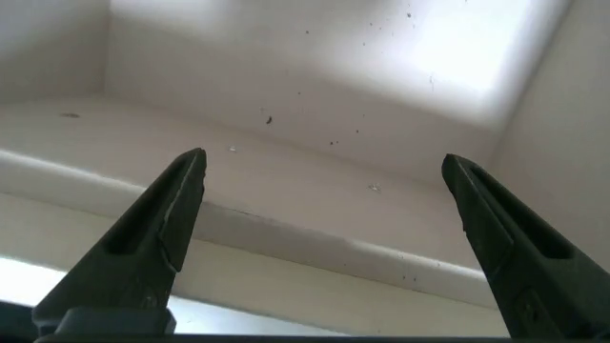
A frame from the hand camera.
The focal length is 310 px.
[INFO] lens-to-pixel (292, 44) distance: 274 mm
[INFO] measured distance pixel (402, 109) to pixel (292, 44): 116 mm
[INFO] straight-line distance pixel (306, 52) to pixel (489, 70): 162 mm
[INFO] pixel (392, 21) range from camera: 266 mm
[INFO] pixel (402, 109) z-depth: 286 mm
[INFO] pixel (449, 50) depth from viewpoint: 271 mm
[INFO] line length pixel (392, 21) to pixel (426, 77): 58 mm
